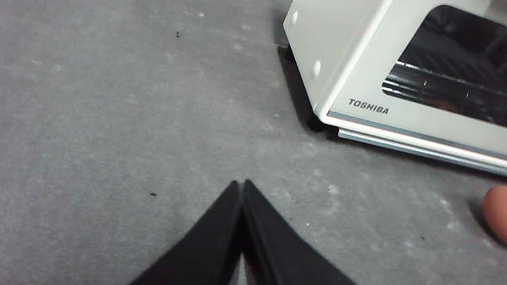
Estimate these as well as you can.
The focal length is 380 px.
To center the toaster oven on the tool axis, the gripper moves 12.0 centimeters to the right and 1.8 centimeters up.
The Euclidean distance from the gripper fingertips to the egg is 32.9 centimeters.
Along where the gripper points, the separation between its tips and the toaster oven is 20.3 centimeters.
